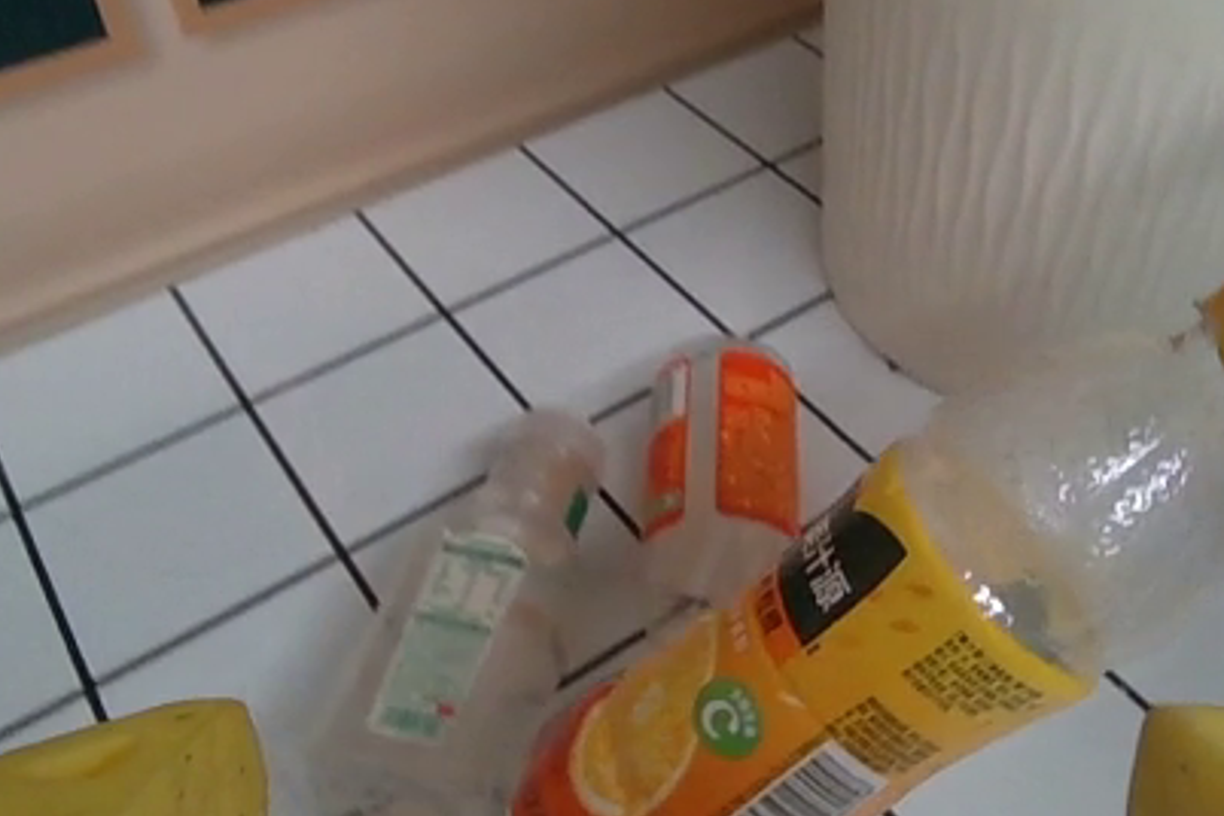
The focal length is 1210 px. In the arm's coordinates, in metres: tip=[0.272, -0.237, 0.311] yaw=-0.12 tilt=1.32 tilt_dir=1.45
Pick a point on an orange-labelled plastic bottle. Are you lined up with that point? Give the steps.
Orange-labelled plastic bottle: at (884, 686)
Going straight down, the gripper lands: below the image
Gap right in the image ≈ 0.037 m
Gap up in the image ≈ 0.079 m
Image right, in the arm's axes = (cos(yaw), sin(yaw)) = (cos(-0.12), sin(-0.12)) = (0.993, -0.120)
Image up, in the arm's axes = (-sin(yaw), cos(yaw)) = (0.120, 0.993)
Move = gap right * image right + gap up * image up = 0.037 * (0.993, -0.120) + 0.079 * (0.120, 0.993) = (0.046, 0.074) m
Target = tip + move = (0.272, -0.237) + (0.046, 0.074) = (0.318, -0.163) m
Distance to move = sqrt(0.046^2 + 0.074^2) = 0.087 m
Lined up (within 0.02 m)? 0.087 >= 0.02, so no
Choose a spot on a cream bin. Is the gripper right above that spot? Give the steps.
Cream bin: at (1143, 77)
Going straight down, the gripper lands: below the image
Gap right in the image ≈ 0.149 m
Gap up in the image ≈ 0.305 m
Image right, in the arm's axes = (cos(yaw), sin(yaw)) = (cos(-0.12), sin(-0.12)) = (0.993, -0.120)
Image up, in the arm's axes = (-sin(yaw), cos(yaw)) = (0.120, 0.993)
Move = gap right * image right + gap up * image up = 0.149 * (0.993, -0.120) + 0.305 * (0.120, 0.993) = (0.185, 0.285) m
Target = tip + move = (0.272, -0.237) + (0.185, 0.285) = (0.457, 0.048) m
Distance to move = sqrt(0.185^2 + 0.285^2) = 0.340 m
Lined up (within 0.02 m)? 0.340 >= 0.02, so no
